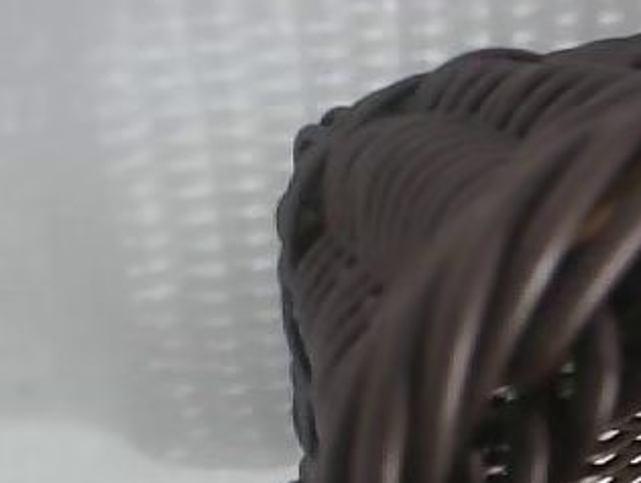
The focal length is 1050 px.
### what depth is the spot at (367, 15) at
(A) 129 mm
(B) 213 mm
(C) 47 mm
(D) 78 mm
(B)

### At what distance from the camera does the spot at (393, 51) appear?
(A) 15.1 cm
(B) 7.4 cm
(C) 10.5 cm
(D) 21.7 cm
(D)

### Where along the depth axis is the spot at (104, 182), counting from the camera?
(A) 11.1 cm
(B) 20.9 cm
(B)

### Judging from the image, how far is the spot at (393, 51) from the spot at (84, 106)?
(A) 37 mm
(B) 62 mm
(B)

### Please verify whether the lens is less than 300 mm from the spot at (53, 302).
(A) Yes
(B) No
(A)

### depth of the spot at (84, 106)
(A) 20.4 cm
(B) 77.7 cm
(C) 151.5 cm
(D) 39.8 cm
(A)

